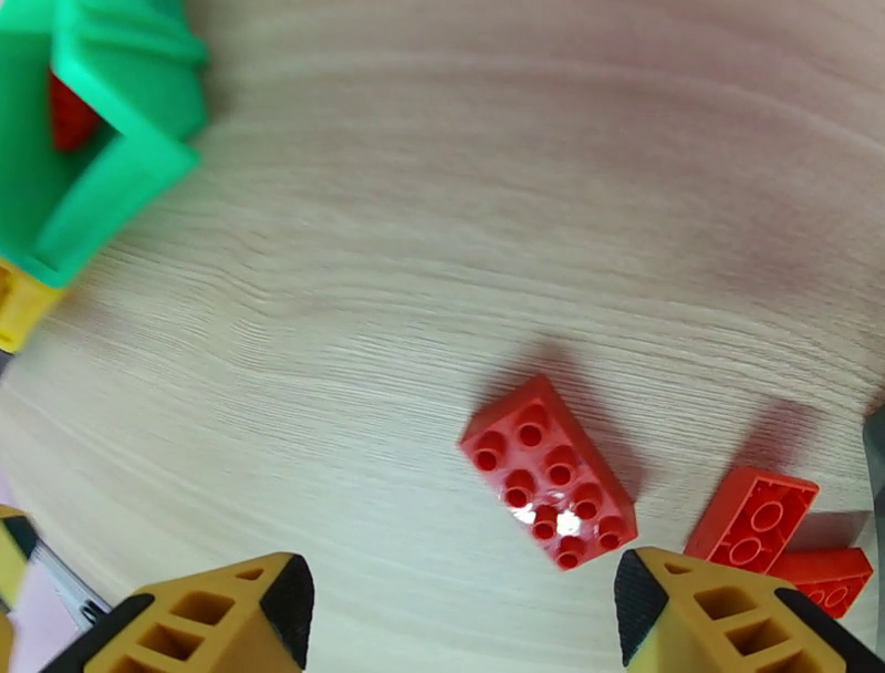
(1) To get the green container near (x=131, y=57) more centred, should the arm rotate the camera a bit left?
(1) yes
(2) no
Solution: (1) yes
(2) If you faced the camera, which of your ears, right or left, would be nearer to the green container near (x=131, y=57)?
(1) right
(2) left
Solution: (1) right
